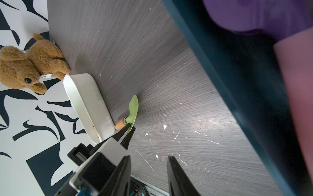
1. which way to nudge the arm for the dark blue box at pixel (x=211, y=58), left or right
right
2. How far ahead along the tool axis is the dark blue box at pixel (x=211, y=58) from the TCP in cm? Round it. Don't use digits.
two centimetres
3. For alignment with the dark blue box at pixel (x=211, y=58), how much vertical motion in the tool frame does the gripper need in cm? Round it. Don't use digits.
up: eight centimetres
